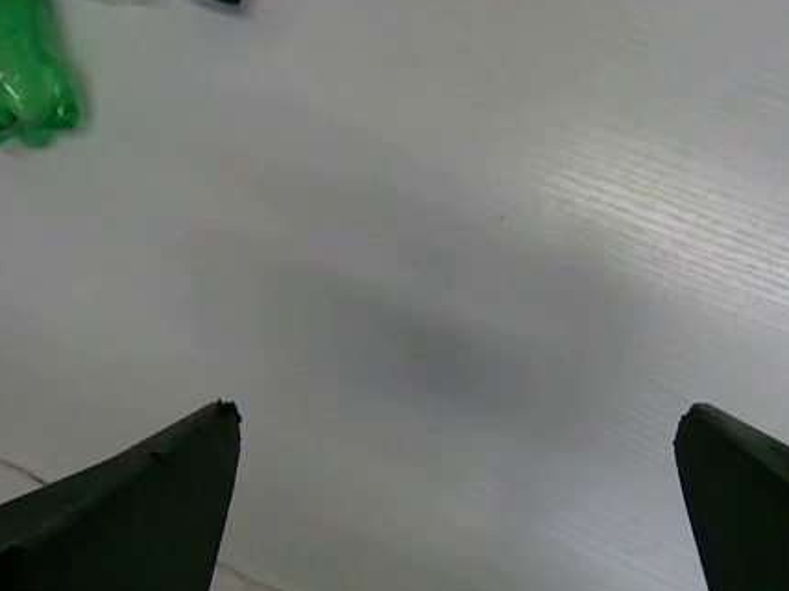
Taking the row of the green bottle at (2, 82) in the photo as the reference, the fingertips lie below it.
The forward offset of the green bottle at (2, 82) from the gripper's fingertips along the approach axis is 8.9 inches.
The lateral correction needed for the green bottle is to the left.
